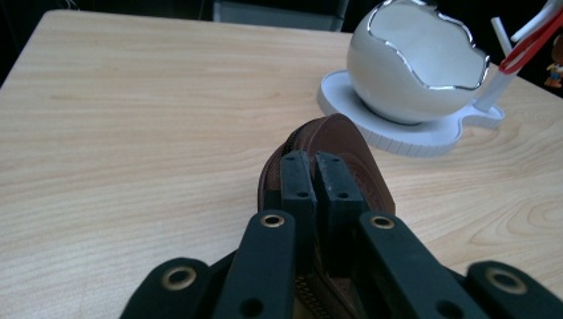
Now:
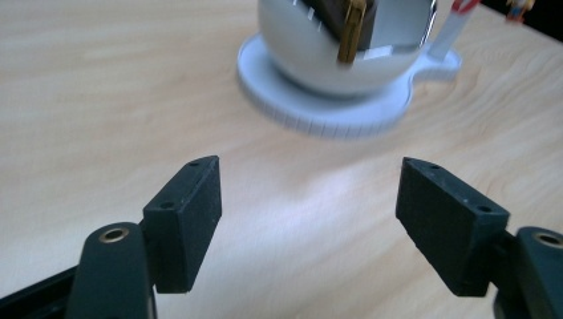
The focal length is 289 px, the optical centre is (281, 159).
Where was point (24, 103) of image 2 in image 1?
[168, 93]
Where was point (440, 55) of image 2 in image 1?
[484, 108]
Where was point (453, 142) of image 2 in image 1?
[497, 173]
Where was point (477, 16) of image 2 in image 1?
[516, 85]
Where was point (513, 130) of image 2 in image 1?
[553, 174]
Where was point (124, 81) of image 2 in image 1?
[235, 90]
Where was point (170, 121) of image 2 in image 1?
[271, 121]
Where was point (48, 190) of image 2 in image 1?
[190, 150]
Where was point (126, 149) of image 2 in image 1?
[241, 134]
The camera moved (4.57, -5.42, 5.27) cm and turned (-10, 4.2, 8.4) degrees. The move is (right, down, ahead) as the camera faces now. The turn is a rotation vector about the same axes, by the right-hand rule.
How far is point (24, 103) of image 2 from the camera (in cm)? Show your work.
Same point in image 1: (168, 93)
Lens distortion: small
With the camera's turn undone = (168, 93) rotated by (10, -4.2, -8.4) degrees = (123, 55)
Shift in x = 123 - 24 = 99 px
Pixels from centre = 123 - 281 = -158 px
Depth = (focal length * move right - pixels from centre * move ahead) / shift = (289 * 4.57 - (-158) * 5.27) / 99 = (1320.73 - (-832.66)) / 99 = 2153.39 / 99 = 21.8 cm
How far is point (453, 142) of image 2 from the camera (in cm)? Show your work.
Same point in image 1: (497, 173)
Lens distortion: small
With the camera's turn undone = (497, 173) rotated by (10, -4.2, -8.4) degrees = (465, 94)
Shift in y = 94 - 142 = -48 px
Pixels from centre = 94 - 159 = -65 px
Depth = (focal length * move down - pixels from centre * move ahead) / shift = (289 * (-5.42) - (-65) * 5.27) / (-48) = (-1566.38 - (-342.55)) / (-48) = -1223.83 / (-48) = 25.5 cm
